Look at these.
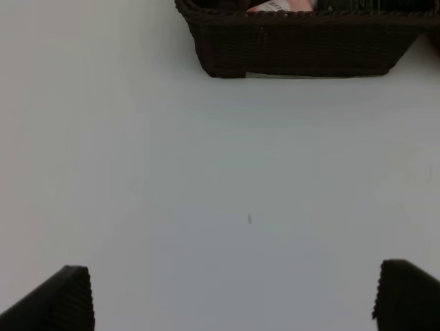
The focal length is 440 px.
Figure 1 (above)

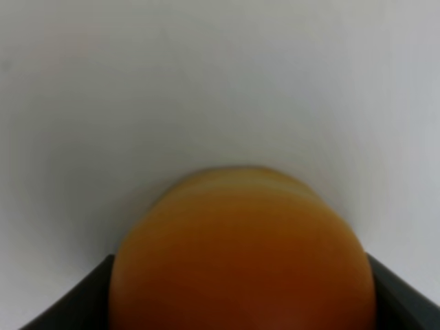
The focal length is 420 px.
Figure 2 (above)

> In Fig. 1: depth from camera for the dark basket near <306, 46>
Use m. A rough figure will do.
I'd estimate 0.49m.
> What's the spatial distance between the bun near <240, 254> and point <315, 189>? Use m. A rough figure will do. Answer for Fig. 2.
Straight line: 0.05m.
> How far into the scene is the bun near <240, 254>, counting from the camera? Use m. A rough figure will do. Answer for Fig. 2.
Close to 0.08m.
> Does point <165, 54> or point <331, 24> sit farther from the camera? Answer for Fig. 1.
Point <165, 54> is further.
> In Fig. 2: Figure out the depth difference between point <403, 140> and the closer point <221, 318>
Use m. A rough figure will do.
Roughly 0.04m farther from the camera.
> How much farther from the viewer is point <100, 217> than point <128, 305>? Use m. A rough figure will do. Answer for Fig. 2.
About 0.04m further away.
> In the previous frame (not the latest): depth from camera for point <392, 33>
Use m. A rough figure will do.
It's 0.47m away.
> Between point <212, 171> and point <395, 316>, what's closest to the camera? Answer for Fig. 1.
It's point <395, 316>.
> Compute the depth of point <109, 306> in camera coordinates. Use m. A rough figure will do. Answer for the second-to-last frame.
About 0.36m.
